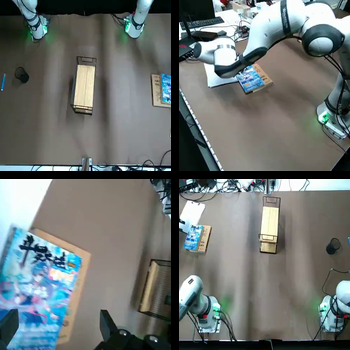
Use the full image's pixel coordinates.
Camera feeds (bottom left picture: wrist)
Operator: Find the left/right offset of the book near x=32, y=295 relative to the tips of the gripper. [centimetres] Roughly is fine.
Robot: 5 centimetres left, approximately.
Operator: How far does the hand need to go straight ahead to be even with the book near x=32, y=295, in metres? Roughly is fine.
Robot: 0.08 metres forward.
